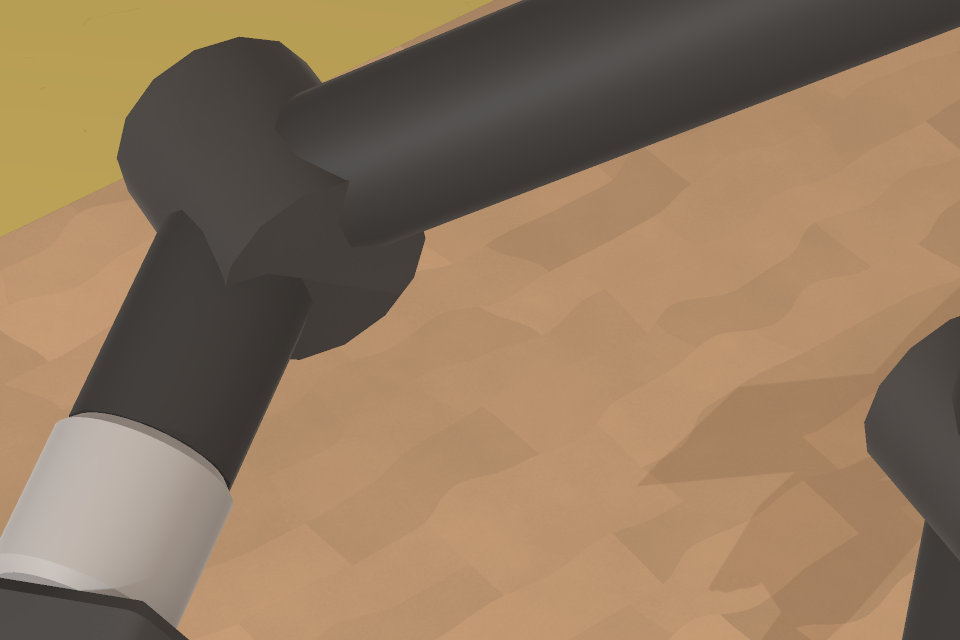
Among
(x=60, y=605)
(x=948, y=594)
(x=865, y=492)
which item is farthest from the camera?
(x=865, y=492)

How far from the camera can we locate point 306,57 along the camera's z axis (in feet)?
7.55

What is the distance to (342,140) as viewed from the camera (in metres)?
0.77

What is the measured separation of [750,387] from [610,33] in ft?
1.01

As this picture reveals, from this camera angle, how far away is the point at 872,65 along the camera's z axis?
113.6cm

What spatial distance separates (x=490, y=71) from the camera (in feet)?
2.45

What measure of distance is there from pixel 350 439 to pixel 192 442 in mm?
248

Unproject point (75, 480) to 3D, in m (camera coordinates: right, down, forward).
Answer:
(-0.089, 0.035, 0.747)

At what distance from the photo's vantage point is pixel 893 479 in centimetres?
82.0

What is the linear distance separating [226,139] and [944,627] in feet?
0.70

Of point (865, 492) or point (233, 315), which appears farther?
point (865, 492)

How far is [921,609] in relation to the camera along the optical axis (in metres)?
0.84

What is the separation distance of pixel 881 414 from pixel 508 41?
139 millimetres

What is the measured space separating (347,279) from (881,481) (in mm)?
264

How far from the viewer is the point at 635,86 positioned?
0.73 m

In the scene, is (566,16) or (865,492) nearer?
(566,16)

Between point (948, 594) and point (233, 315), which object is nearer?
point (233, 315)

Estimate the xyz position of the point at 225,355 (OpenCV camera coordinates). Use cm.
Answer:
(-5.7, 0.8, 76.4)

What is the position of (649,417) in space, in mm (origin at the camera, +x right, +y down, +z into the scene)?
(50, 29, 1014)

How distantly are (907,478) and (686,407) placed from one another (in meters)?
0.21

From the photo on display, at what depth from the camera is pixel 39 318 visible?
1.03 m

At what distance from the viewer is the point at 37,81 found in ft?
7.46

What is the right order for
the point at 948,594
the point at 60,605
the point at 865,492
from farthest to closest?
the point at 865,492 > the point at 948,594 > the point at 60,605
